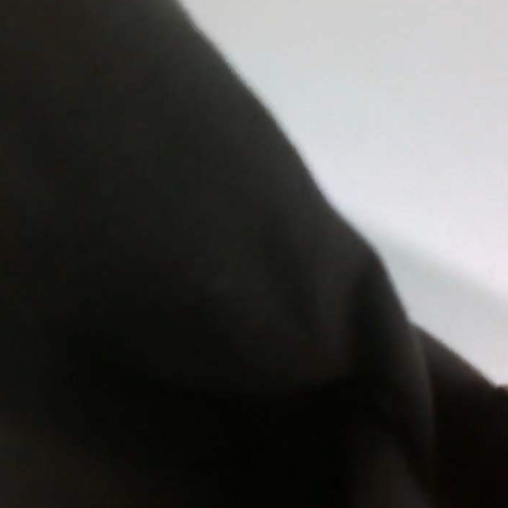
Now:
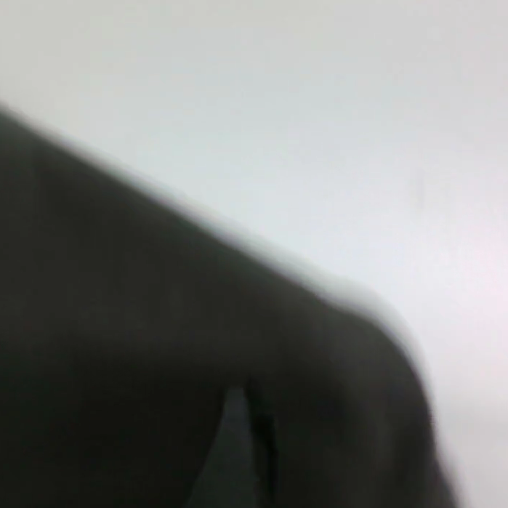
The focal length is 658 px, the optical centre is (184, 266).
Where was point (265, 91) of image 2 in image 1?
out of view
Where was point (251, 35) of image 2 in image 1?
out of view
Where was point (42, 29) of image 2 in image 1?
out of view
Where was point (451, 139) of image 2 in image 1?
out of view
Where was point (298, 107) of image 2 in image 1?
out of view
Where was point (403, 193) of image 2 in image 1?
out of view
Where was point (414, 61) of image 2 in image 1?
out of view
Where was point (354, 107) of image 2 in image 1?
out of view
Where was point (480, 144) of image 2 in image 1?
out of view
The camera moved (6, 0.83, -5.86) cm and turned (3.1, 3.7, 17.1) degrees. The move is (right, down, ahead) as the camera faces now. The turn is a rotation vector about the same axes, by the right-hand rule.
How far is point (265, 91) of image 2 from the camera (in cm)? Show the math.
Same point in image 1: out of view, so can't triangulate
Depth by eye ≈ 19.8 cm
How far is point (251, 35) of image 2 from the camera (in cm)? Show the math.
Same point in image 1: out of view, so can't triangulate
Depth by eye ≈ 19.9 cm
